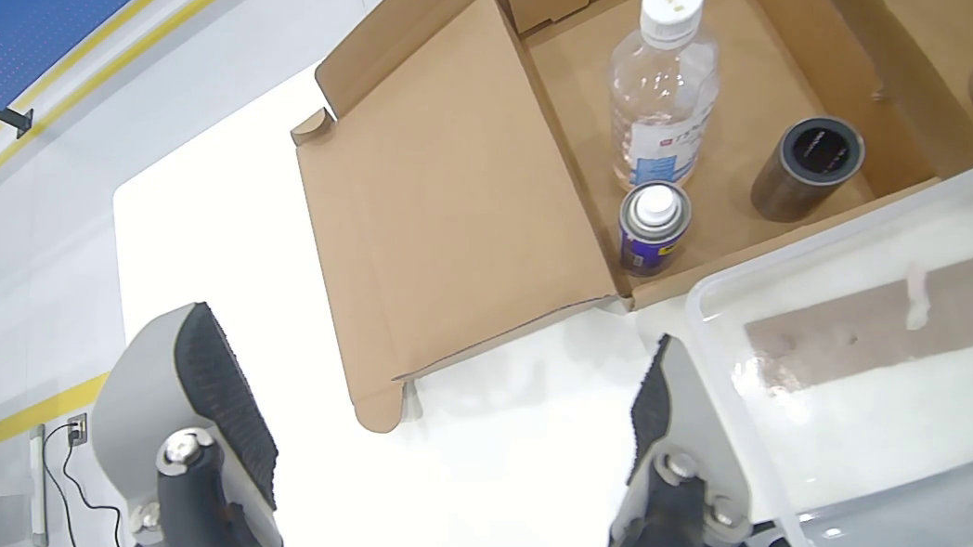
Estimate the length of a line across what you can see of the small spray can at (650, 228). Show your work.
Actual size ~ 4.2 cm
Opposite edges: (619, 228), (687, 228)
Apparent size = 687 - 619 = 68 px
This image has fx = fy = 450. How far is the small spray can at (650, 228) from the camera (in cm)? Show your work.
Depth = focal length * actual size / apparent size = 450 * 4.2 / 68 = 27.8 cm
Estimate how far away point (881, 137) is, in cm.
29.8
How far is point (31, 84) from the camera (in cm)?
218.3
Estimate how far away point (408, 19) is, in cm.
40.9
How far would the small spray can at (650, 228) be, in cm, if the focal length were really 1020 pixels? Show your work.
Depth = focal length * actual size / apparent size = 1020 * 4.2 / 68 = 63.0 cm
